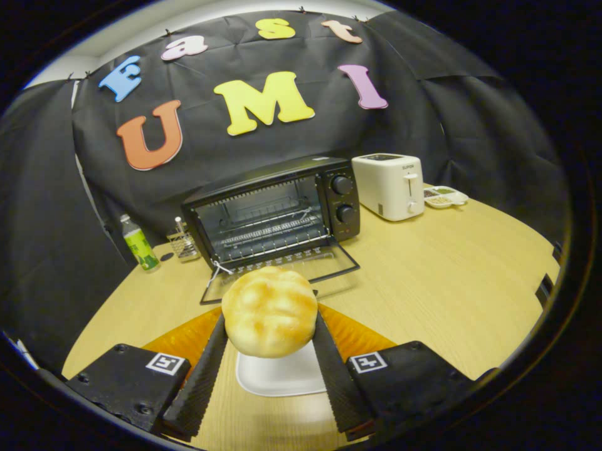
(1) Give a pixel on a wooden table, and its distance along the optical axis in centimetres.
Solution: column 427, row 294, 24.6cm
(2) How much greater is the camera distance to the surface at column 381, row 141 than to the surface at column 123, row 335 in centimetres?
Solution: 56.0
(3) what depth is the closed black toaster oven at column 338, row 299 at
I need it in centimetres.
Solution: not visible
(4) I want to know how far the green-labelled bottle at column 138, row 243 is from the surface at column 178, row 295. I need it in centimetres.
Solution: 24.4
(5) How distant is the toaster oven at column 274, row 210 from the surface at column 153, row 121 in centimetres?
Solution: 66.3
